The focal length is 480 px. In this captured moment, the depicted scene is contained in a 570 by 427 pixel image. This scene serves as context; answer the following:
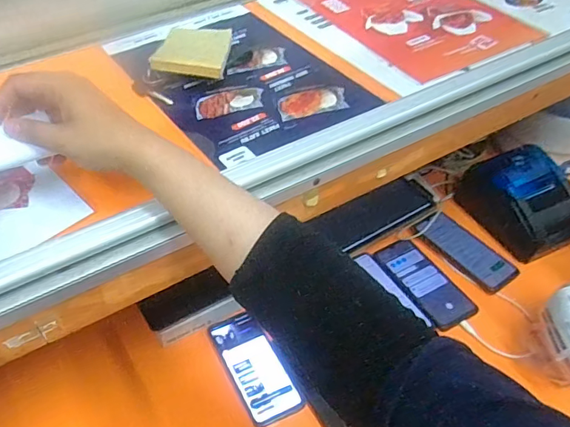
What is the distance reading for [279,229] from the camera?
383 millimetres

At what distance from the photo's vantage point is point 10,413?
22.95 inches

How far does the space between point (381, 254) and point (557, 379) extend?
31.3 centimetres

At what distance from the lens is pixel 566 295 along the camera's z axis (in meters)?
0.71

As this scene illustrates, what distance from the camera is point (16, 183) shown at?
428 millimetres

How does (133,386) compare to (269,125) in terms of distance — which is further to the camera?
(133,386)

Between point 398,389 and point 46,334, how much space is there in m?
0.28

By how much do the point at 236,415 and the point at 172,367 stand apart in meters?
0.12

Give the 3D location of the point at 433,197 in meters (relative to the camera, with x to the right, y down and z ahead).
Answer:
(0.267, -0.026, 0.936)

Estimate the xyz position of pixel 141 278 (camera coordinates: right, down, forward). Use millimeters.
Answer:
(-127, 58, 410)

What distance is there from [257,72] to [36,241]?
327 millimetres

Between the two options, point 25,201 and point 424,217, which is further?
point 424,217

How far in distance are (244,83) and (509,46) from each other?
1.099 ft

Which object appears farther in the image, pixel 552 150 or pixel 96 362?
pixel 552 150

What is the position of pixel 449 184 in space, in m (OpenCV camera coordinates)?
(0.324, -0.054, 1.031)

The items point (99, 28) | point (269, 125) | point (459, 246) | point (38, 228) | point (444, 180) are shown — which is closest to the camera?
point (38, 228)

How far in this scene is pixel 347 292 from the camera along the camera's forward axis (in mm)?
365

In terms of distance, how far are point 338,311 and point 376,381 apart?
2.20 inches

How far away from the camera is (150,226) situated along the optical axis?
393 millimetres

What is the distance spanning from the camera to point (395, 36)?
2.162 feet

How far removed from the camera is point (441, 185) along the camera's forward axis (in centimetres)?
102.8

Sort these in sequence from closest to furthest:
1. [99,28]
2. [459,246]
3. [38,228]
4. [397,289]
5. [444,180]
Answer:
[38,228] < [99,28] < [397,289] < [459,246] < [444,180]

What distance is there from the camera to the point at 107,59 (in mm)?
574
